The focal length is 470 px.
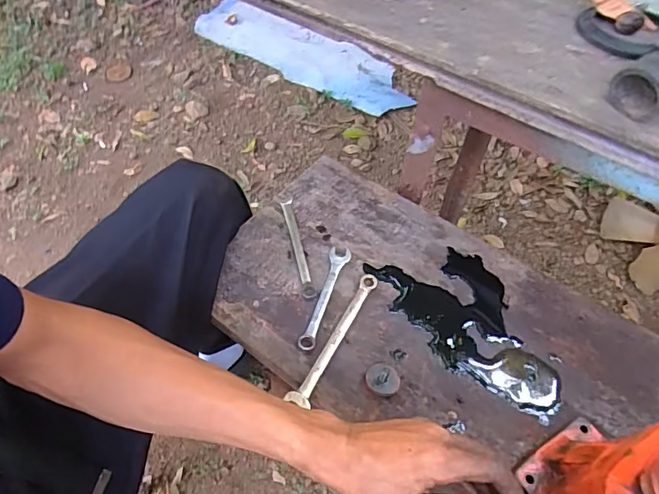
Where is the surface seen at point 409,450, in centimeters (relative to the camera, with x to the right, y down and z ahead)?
(5.7, 14.6, 34.5)

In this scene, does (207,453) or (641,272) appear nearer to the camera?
(207,453)

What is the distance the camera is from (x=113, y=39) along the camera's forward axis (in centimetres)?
148.8

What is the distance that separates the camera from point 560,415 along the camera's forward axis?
482 millimetres

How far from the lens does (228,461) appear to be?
0.825m

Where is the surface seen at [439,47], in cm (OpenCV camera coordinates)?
(11.6, -21.2, 51.3)

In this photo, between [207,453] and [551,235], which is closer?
[207,453]

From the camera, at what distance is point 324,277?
0.557 metres

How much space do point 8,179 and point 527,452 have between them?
1.241 metres

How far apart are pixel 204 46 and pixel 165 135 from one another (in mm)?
434

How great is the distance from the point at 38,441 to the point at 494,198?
118.0 cm

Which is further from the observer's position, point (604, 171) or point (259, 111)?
point (259, 111)

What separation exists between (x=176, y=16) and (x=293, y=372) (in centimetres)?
146.6

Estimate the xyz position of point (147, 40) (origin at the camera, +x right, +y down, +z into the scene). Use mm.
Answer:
(-584, -663, 1479)

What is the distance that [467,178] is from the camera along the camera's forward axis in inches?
38.00

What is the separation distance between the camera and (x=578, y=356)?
0.524 m

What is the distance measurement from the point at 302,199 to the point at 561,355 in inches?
13.85

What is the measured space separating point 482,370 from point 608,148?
24.5 centimetres

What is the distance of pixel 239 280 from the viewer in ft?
1.808

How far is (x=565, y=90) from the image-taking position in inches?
18.84

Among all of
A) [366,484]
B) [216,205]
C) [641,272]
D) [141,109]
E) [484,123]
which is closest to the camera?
[366,484]

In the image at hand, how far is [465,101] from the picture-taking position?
51.8 cm

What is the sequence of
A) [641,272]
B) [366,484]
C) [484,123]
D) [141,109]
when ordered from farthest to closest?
[141,109] → [641,272] → [484,123] → [366,484]
